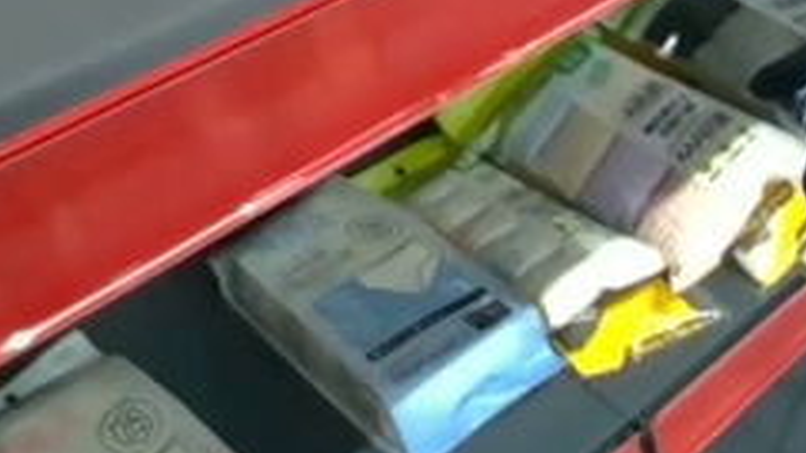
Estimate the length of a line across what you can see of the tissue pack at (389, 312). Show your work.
True size ≈ 12.9 cm
Opposite edges: (316, 386), (455, 247)
Size in pixels = sqrt((455 - 316)^2 + (386 - 247)^2) = 197 px
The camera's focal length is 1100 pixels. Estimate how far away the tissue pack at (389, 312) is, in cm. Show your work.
Depth = focal length * true size / size in pixels = 1100 * 12.9 / 197 = 72.0 cm
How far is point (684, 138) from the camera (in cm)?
74.9
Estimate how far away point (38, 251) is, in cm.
22.9
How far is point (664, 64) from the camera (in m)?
0.803
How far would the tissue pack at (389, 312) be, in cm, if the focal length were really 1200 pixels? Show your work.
Depth = focal length * true size / size in pixels = 1200 * 12.9 / 197 = 78.6 cm
